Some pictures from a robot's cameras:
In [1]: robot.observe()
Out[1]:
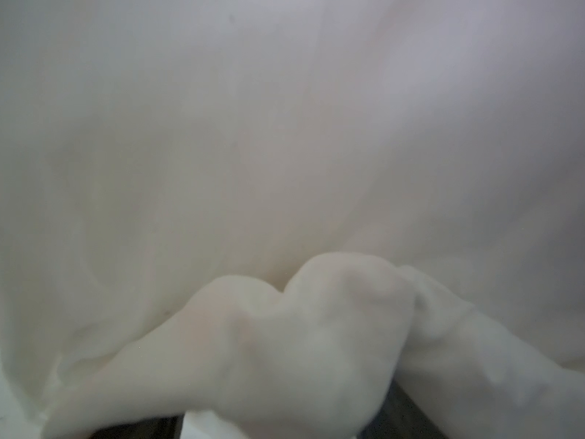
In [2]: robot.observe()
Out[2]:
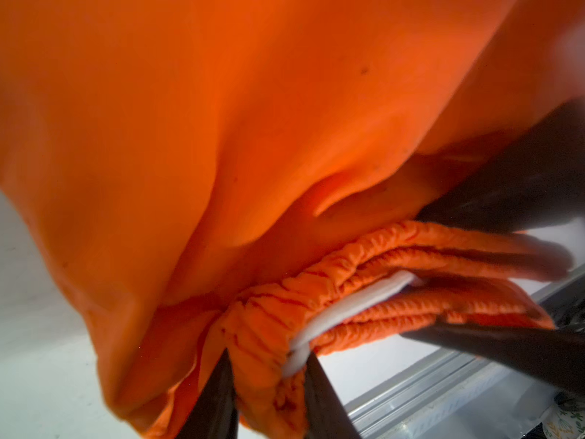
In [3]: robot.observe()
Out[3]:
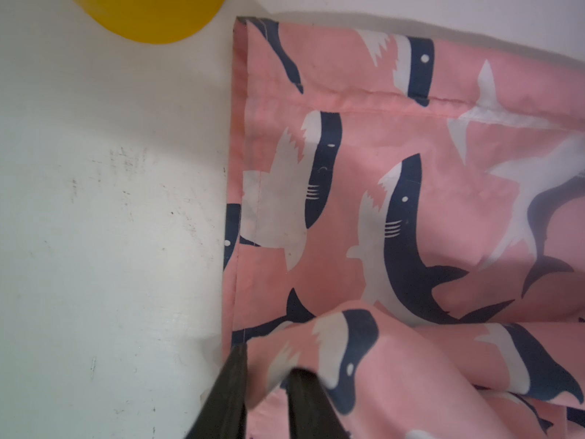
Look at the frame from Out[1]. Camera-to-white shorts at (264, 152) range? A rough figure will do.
3 inches
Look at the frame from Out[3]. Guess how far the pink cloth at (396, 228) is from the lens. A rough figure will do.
7 inches
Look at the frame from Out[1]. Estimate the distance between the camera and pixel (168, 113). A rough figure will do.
3 inches
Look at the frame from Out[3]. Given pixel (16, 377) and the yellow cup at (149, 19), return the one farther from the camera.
pixel (16, 377)
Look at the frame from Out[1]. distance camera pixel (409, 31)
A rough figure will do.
3 inches
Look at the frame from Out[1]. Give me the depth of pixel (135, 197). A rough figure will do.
3 inches
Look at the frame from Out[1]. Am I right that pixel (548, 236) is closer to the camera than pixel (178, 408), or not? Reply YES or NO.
NO
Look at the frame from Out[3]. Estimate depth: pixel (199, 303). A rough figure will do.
6 inches
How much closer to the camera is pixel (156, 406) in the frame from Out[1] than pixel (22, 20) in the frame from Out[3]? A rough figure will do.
2 inches
